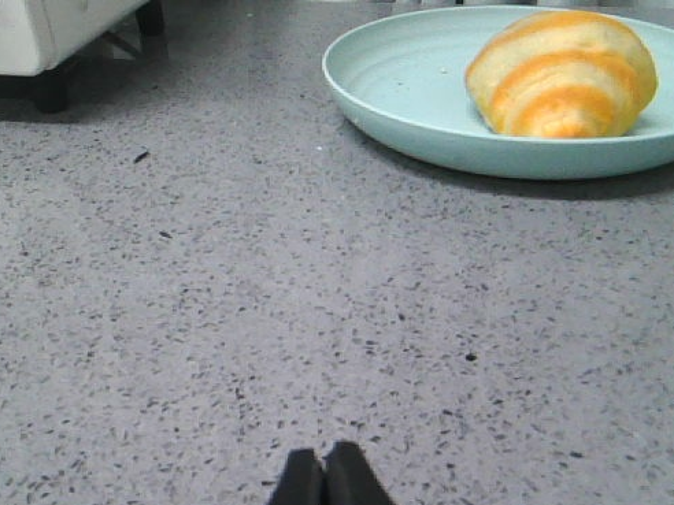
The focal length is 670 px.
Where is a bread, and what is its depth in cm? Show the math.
Pixel: (562, 71)
Edge pixels: (465, 75), (656, 75)
Apparent size = 656 − 465 = 191 px
Physical size ≈ 8.5 cm
Distance = focal length × physical size / apparent size = 670 × 8.5 / 191 = 29.8 cm
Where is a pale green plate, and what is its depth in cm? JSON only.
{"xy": [417, 75], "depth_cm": 38.8}
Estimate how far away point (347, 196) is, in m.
0.28
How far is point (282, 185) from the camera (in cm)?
29.3
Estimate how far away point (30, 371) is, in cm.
20.0
